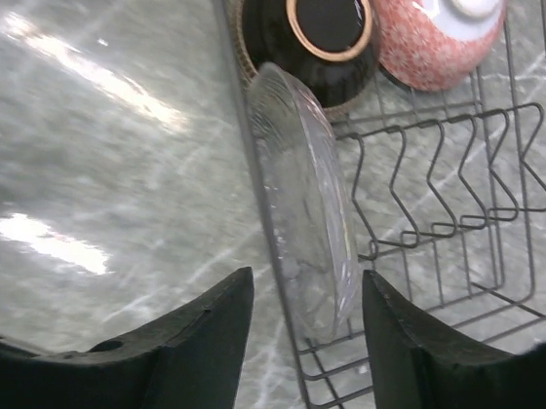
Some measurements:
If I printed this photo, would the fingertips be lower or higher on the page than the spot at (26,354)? In the photo, the fingertips appear higher than the spot at (26,354).
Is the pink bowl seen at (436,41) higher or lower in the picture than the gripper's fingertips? The pink bowl seen at (436,41) is higher in the picture.
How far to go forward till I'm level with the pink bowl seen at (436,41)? Along where the gripper points, the separation between its tips and the pink bowl seen at (436,41) is 19.5 centimeters.
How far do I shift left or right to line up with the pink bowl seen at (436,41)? The lateral shift required before the jaws line up with the pink bowl seen at (436,41) is 8.6 centimeters right.
